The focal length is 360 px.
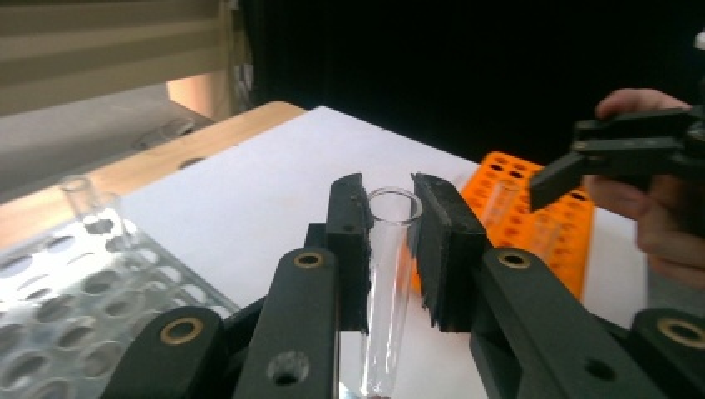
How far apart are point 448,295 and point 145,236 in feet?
0.743

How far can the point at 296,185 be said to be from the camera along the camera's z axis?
43.4cm

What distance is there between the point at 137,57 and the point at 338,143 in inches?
51.27

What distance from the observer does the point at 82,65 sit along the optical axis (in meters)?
1.284

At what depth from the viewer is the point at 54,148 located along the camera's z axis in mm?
1633

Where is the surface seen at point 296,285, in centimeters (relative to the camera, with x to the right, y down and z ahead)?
(-1.0, 1.6, 6.5)

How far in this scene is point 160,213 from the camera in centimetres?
36.9

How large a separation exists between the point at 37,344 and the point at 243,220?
0.685 ft

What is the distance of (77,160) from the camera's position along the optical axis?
5.180ft

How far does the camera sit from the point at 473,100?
41.49 inches

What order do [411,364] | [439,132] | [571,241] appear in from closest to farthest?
1. [411,364]
2. [571,241]
3. [439,132]

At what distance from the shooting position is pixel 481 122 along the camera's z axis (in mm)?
1058

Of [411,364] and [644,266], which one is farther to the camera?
[644,266]

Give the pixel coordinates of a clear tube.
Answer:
(384, 306)

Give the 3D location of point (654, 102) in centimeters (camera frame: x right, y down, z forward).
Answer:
(19.3, -6.1, 22.7)

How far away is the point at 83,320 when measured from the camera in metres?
0.188

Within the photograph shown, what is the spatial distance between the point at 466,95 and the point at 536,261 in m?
1.082

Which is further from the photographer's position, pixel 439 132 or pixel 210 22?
pixel 210 22
